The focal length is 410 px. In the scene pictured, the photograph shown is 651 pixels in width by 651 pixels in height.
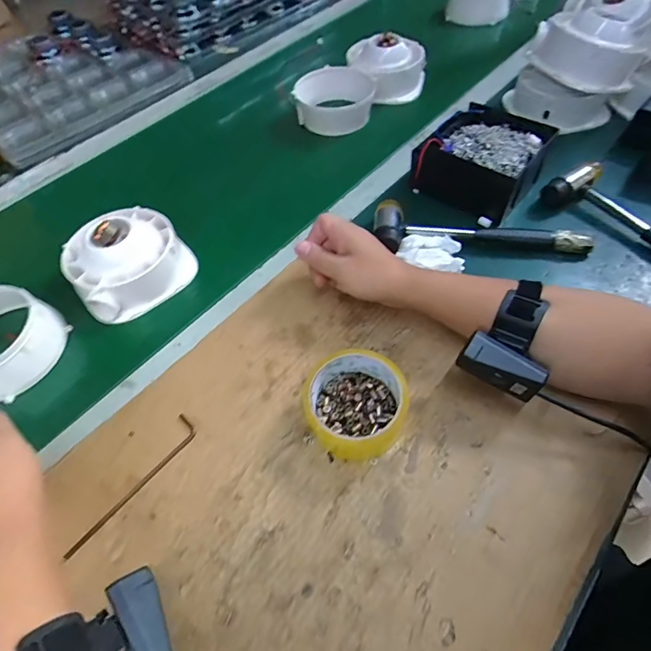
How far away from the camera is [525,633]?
0.291 meters

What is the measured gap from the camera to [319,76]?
0.723 metres

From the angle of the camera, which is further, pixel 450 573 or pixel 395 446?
pixel 395 446

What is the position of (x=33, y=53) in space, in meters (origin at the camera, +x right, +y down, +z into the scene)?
(-0.604, -0.562, 0.850)

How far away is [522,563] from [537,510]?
0.044 m

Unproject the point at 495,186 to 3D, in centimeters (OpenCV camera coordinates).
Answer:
(20.8, -17.0, 50.3)

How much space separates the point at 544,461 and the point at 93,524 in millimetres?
389

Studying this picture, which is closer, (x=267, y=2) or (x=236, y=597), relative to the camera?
(x=236, y=597)

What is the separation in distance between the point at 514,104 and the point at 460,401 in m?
0.552

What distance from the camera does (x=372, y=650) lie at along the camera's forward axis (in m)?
0.292

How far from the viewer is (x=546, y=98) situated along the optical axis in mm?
591

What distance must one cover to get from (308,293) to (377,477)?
21.5cm

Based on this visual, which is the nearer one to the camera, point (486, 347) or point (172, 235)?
point (486, 347)

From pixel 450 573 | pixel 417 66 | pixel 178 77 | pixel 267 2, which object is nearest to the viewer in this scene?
pixel 450 573

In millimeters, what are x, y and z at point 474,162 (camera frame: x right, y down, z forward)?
(181, -197, 498)

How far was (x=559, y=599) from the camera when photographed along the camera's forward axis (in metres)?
0.299

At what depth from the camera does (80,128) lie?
0.706 meters

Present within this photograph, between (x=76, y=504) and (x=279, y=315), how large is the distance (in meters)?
0.255

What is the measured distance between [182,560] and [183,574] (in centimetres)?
1.0

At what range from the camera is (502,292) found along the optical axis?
38.9cm

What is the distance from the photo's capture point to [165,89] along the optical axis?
2.566ft

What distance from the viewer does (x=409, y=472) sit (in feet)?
1.182

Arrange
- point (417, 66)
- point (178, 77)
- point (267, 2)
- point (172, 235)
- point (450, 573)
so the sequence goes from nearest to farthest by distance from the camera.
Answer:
point (450, 573) < point (172, 235) < point (417, 66) < point (178, 77) < point (267, 2)
